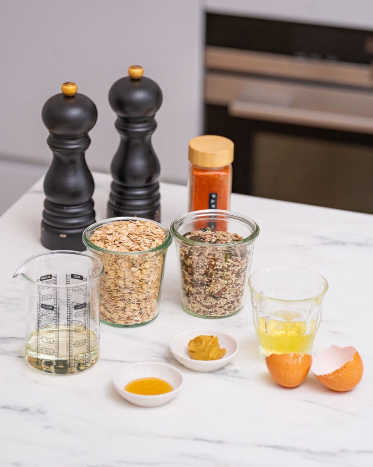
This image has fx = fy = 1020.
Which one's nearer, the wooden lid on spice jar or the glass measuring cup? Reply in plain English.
The glass measuring cup, it seems.

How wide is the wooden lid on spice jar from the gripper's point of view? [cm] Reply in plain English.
About 4.8cm across.

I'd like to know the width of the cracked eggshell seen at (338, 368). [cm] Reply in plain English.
Maybe 4.5cm.

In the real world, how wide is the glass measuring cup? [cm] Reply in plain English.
Probably around 6.5cm.

